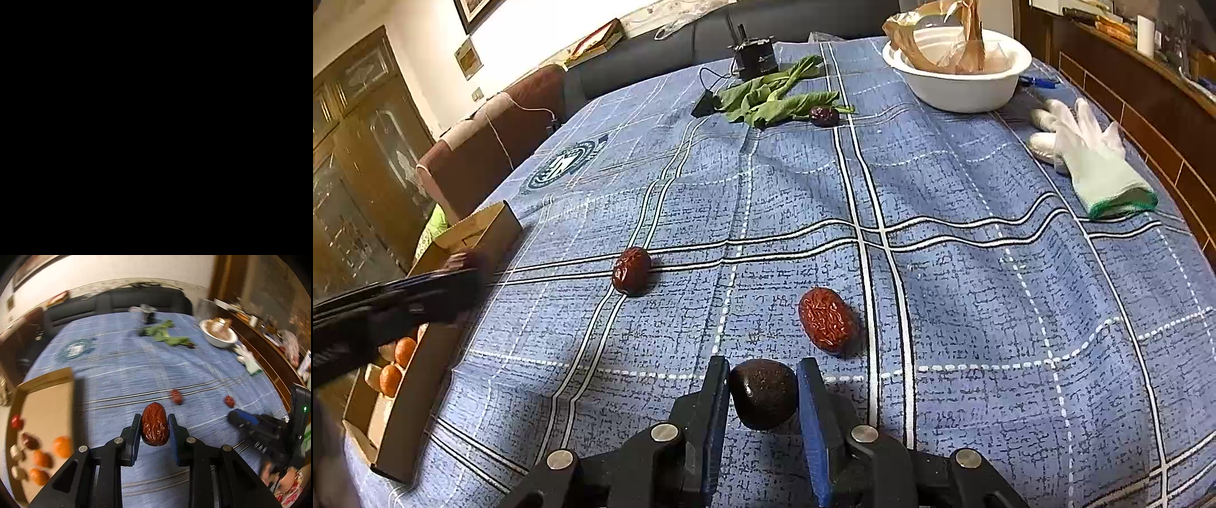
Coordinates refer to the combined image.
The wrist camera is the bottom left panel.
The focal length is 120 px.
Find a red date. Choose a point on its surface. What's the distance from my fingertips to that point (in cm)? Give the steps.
Where the fingertips would meet: pixel (154, 417), depth ≈ 13.1 cm
Red date: pixel (154, 427), depth ≈ 10.1 cm
Forward = object depth − fingertip depth = 10.1 − 13.1 = -3.0 cm
Right of the fingertips ≈ 0.0 cm
Down from the fingertips ≈ 0.1 cm
Distance = √(forward² + right² + down²) = √((-3.0)² + 0.0² + 0.1²) = 3.0 cm
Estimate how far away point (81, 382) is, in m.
0.23
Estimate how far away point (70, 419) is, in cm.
14.4
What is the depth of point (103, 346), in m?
0.33
